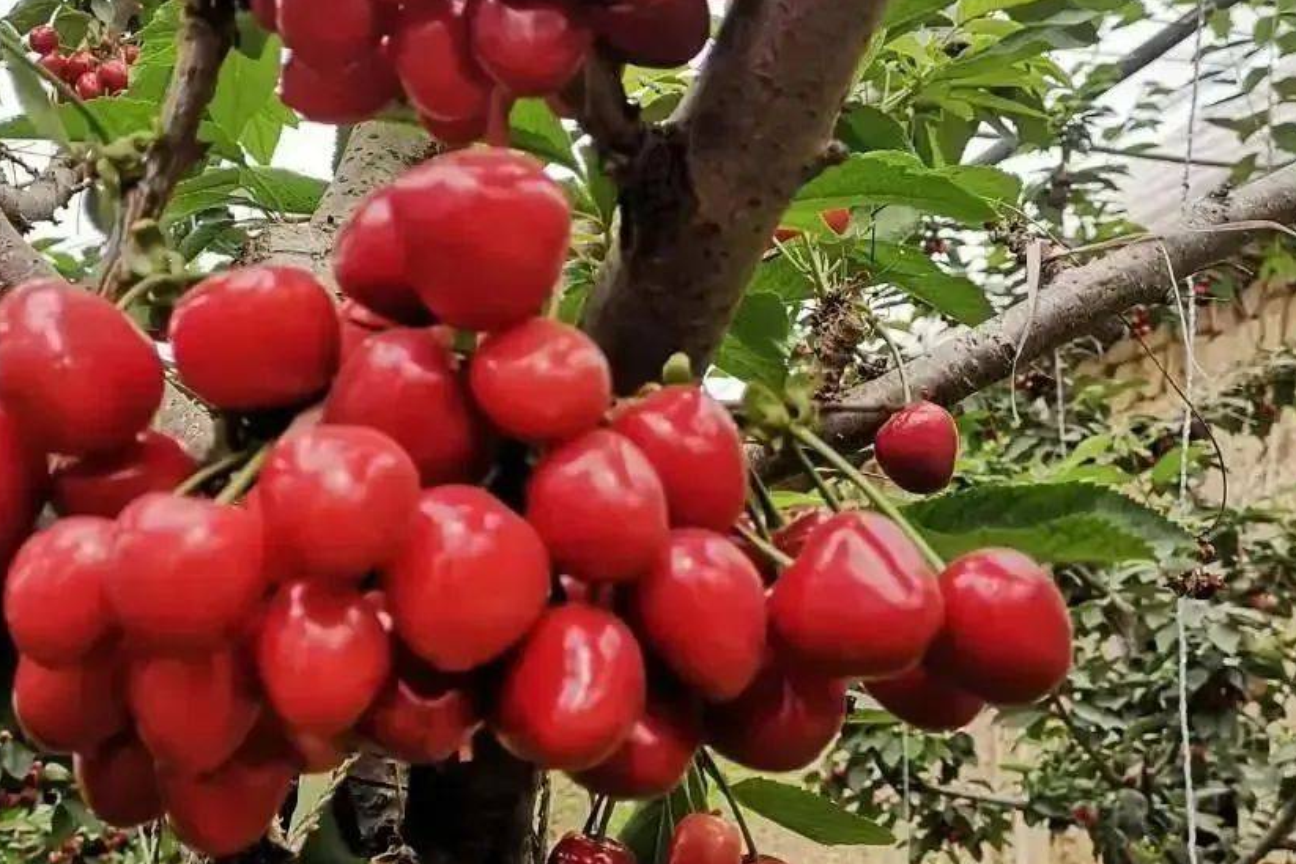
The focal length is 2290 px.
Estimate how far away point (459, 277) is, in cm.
33.0
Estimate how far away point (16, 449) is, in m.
0.326
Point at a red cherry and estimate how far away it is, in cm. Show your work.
Position in the image: (465, 579)
Edges: (454, 669), (477, 490)
Apparent size = sqrt((477 - 454)^2 + (669 - 490)^2) = 180 px
Actual size ≈ 2.5 cm
Distance = focal length * actual size / apparent size = 2290 * 2.5 / 180 = 31.8 cm
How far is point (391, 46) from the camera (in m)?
0.359
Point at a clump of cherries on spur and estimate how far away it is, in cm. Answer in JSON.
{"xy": [355, 543], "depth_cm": 30.9}
